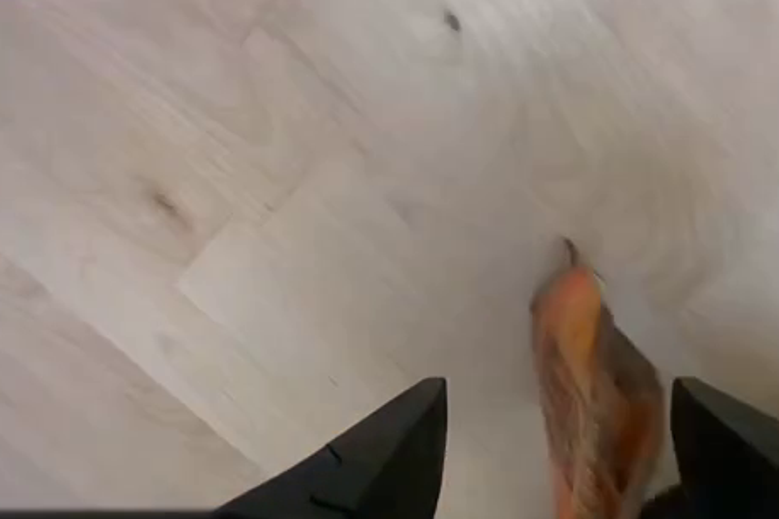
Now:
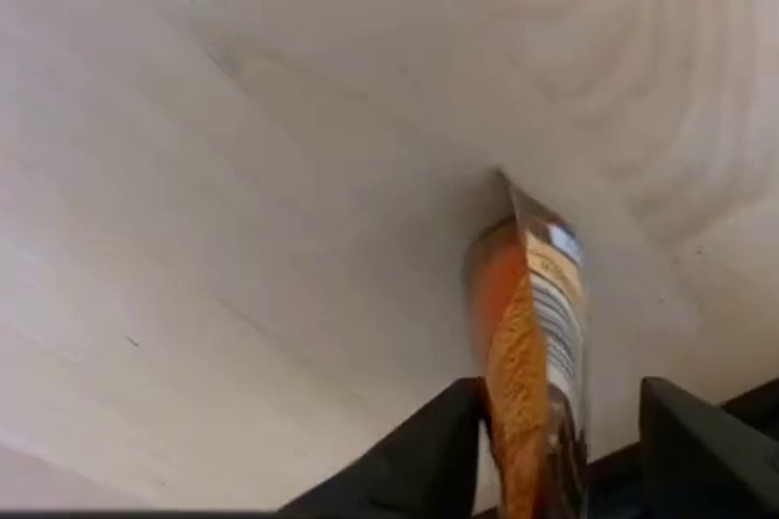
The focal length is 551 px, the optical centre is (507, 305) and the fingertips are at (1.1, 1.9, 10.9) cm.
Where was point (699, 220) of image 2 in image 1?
[686, 289]
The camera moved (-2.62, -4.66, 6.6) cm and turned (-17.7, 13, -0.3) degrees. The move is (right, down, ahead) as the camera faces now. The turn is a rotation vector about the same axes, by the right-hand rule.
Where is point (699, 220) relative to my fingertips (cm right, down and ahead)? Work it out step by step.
In image 1: (686, 289)
Lens distortion: small
Corrected for the turn = (686, 289) rotated by (17.7, -13, 0.3) degrees = (561, 116)
Disparity in x = 561 − 699 = -138 px
Pixels from centre = 561 − 507 = 54 px
Depth = (focal length × move right − pixels from centre × move ahead) ÷ disparity = (551 × (-2.62) − 54 × 6.6) ÷ (-138) = (-1443.62 − 356.4) ÷ (-138) = -1800.02 ÷ (-138) = 13.0 cm
Right of the camera = (x − centre x) × depth ÷ focal length = (699 − 507) × 13.0 ÷ 551 = 4.5 cm
Down from the camera = (y − centre y) × depth ÷ focal length = (220 − 305) × 13.0 ÷ 551 = -2.0 cm
From the fingertips = (right, down, depth) − fingertips = (4.5, -2.0, 13.0) − (1.1, 1.9, 10.9) = (3.4, -3.9, 2.1) cm
Between the fingers? no
